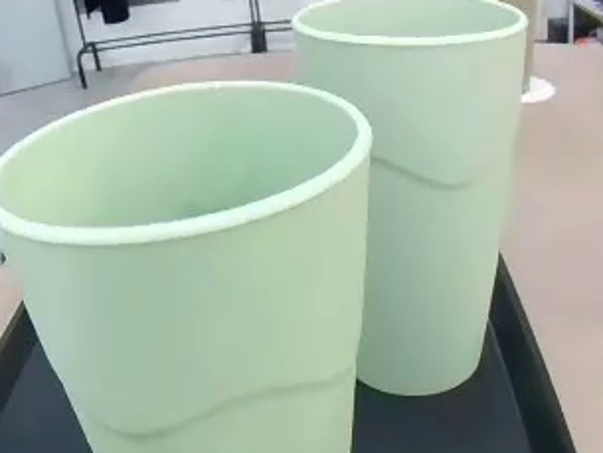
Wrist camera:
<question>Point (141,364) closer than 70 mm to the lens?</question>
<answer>No.</answer>
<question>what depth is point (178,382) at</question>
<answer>Approximately 140 mm.</answer>
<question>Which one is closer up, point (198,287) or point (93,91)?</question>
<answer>Closer: point (198,287)</answer>
